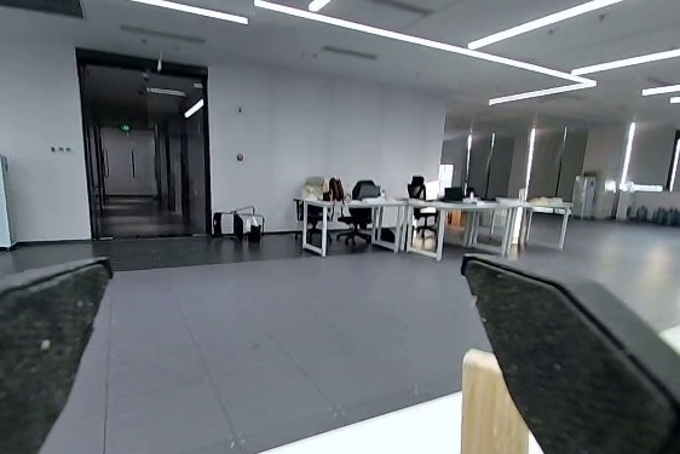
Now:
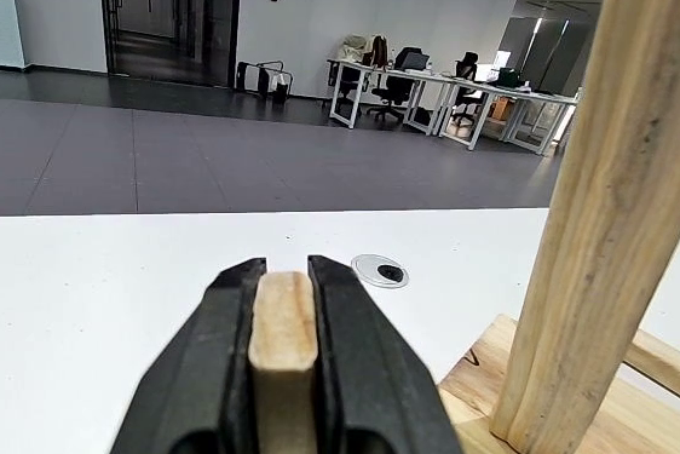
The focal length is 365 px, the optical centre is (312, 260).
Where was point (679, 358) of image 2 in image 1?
out of view
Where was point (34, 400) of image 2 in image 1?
out of view
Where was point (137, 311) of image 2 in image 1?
out of view
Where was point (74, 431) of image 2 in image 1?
out of view
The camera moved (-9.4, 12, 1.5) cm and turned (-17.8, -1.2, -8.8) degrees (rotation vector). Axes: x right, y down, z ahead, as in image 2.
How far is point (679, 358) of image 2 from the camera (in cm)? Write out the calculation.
Same point in image 1: out of view, so can't triangulate
Estimated depth ≈ 30.7 cm
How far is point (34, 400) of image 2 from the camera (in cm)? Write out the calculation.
Same point in image 1: out of view, so can't triangulate
Estimated depth ≈ 21.1 cm
